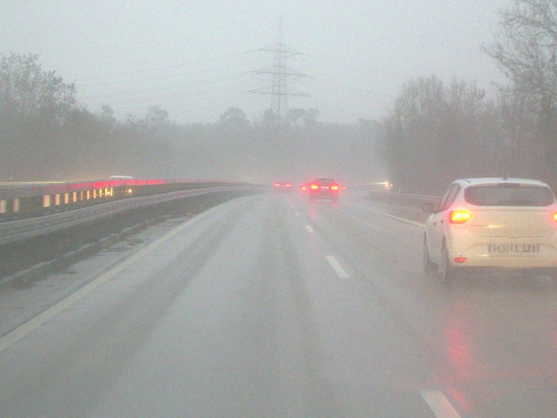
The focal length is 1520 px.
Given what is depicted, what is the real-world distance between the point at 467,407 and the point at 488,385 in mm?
9781

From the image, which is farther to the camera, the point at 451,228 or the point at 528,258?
the point at 451,228

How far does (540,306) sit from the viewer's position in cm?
1926

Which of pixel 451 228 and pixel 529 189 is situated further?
pixel 451 228

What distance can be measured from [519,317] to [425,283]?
1.25 metres

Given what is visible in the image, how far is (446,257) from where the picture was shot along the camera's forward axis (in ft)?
64.1

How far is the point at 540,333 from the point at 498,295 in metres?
0.71

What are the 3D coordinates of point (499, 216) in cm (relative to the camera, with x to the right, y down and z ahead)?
(282, 9, 1941)

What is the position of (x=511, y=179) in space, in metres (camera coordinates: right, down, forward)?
(3.05, -0.39, 19.86)

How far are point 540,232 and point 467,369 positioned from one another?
1.95 m

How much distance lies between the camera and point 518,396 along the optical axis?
19.3m

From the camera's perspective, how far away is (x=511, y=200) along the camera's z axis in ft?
63.8

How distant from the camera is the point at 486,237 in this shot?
19.4 m

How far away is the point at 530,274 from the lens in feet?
63.3

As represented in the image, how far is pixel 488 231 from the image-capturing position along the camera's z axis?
19401 mm

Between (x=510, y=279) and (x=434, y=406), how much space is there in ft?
31.8

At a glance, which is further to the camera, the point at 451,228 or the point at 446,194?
the point at 451,228

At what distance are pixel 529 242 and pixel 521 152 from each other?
3.74 feet

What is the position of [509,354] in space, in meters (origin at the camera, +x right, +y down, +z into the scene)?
(2.91, 1.82, 19.24)

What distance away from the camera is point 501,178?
19397 mm

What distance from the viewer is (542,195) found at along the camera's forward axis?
63.6 feet
